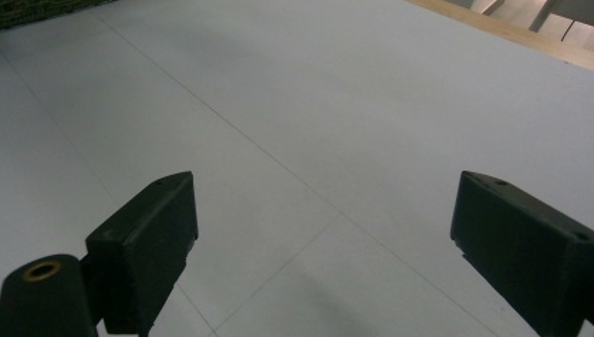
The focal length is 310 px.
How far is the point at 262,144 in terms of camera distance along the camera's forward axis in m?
0.223

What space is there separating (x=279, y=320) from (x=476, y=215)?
0.108m

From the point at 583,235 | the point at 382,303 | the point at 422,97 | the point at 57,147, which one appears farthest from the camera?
the point at 422,97

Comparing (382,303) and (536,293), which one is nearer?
(536,293)

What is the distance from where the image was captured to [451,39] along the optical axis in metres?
0.330

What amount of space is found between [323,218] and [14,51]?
1.043 feet

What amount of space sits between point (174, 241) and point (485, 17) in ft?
1.551

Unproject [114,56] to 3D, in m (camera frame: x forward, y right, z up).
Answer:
(0.282, -0.169, 0.104)

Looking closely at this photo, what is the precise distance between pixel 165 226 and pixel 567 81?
368 millimetres

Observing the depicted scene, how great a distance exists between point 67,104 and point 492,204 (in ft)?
0.938

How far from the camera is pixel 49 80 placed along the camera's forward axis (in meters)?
0.256

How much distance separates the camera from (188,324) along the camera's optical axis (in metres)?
0.146

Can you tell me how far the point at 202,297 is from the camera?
0.507ft

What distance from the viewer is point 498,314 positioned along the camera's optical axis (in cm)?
15.6

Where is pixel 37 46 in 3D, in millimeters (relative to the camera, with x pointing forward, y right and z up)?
(286, -244, 115)

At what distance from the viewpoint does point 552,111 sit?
10.26 inches

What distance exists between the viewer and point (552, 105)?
0.265m

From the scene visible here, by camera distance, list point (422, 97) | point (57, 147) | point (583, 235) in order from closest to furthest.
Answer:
point (583, 235) < point (57, 147) < point (422, 97)

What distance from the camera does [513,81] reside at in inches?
11.25

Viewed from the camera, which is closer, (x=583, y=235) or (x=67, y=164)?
(x=583, y=235)

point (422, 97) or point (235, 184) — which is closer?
point (235, 184)

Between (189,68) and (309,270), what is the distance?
0.209 meters

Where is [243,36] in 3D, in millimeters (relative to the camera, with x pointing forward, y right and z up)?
(316, -55, 136)
